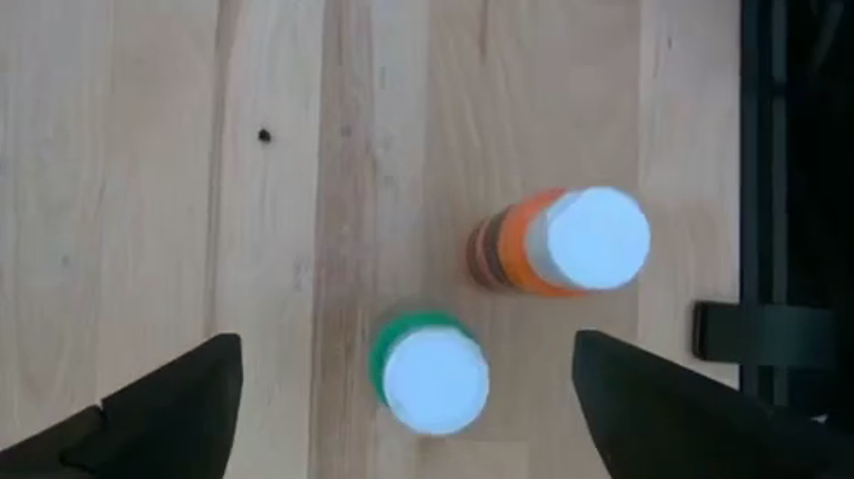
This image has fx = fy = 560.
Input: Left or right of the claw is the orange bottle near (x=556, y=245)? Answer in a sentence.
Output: For the orange bottle near (x=556, y=245), it's right.
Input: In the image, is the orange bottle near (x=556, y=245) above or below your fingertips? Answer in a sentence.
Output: The orange bottle near (x=556, y=245) appears above the fingertips in the image.
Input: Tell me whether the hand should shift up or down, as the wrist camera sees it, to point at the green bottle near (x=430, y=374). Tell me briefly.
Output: Direction: down.
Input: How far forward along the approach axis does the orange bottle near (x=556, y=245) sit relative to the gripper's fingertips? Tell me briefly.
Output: Something like 3.6 centimeters.
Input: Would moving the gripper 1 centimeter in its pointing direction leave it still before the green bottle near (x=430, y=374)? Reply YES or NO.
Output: YES.
